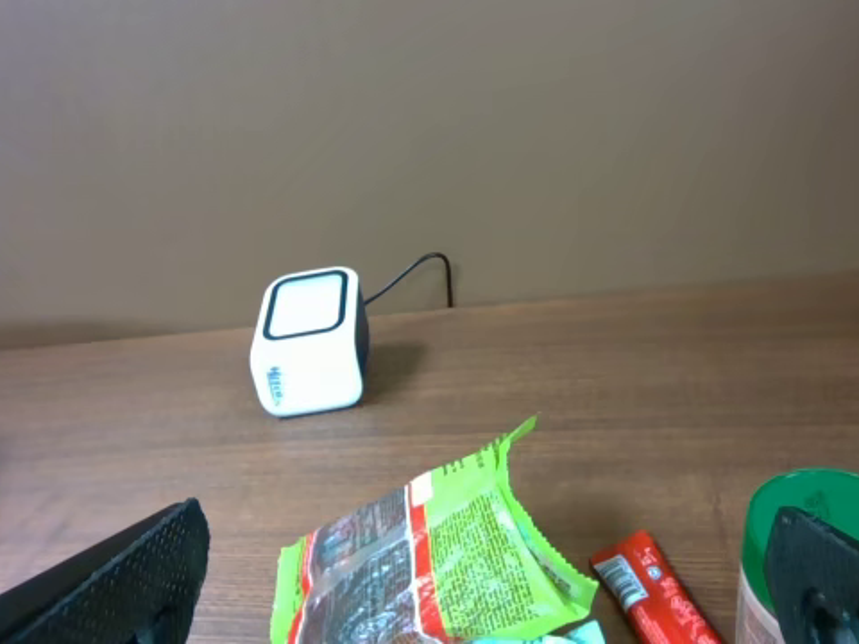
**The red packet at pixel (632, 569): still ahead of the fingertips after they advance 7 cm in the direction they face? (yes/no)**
yes

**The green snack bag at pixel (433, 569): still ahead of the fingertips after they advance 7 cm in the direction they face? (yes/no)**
yes

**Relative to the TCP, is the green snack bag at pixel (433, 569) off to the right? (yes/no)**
no

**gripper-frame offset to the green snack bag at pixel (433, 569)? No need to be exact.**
It's 0.02 m left, 0.13 m down and 0.11 m forward.

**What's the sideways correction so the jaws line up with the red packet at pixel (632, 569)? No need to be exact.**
Close to 0.07 m right.

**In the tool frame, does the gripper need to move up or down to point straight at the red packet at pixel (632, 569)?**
In the gripper's frame, pointing straight at the red packet at pixel (632, 569) requires the gripper to move down.

